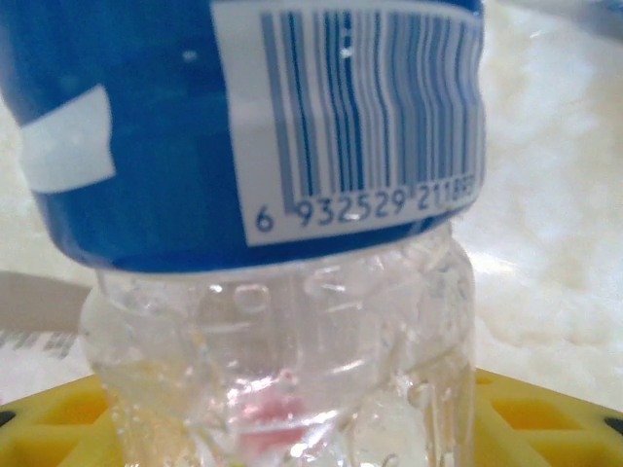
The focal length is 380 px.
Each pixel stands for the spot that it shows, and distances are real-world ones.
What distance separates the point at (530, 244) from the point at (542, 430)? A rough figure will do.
Approximately 0.11 m

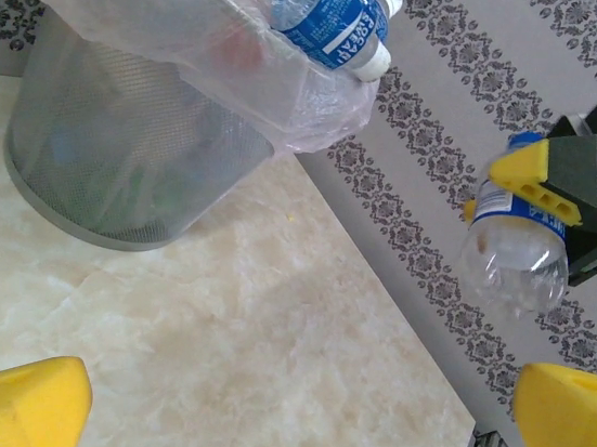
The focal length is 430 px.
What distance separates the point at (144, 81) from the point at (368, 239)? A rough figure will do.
Approximately 0.58 m

